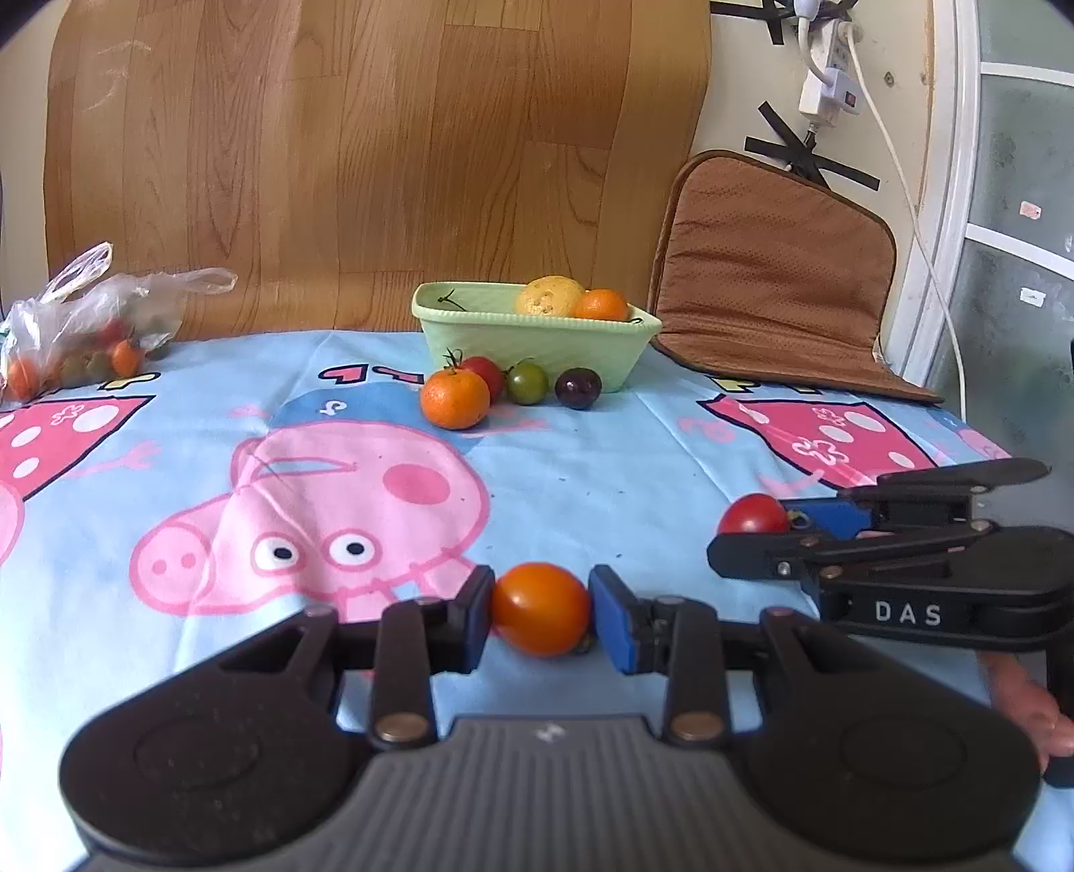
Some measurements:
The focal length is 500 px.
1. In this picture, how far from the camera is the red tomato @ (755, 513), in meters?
It's roughly 0.188 m from the lens.
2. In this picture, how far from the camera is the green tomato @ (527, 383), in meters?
It's roughly 0.306 m from the lens.
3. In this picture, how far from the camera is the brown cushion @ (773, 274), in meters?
It's roughly 0.521 m from the lens.
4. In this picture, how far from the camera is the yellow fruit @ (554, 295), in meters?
It's roughly 0.401 m from the lens.
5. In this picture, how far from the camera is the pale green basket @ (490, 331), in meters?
It's roughly 0.298 m from the lens.
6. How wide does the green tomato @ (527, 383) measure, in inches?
It's about 1.0 in across.
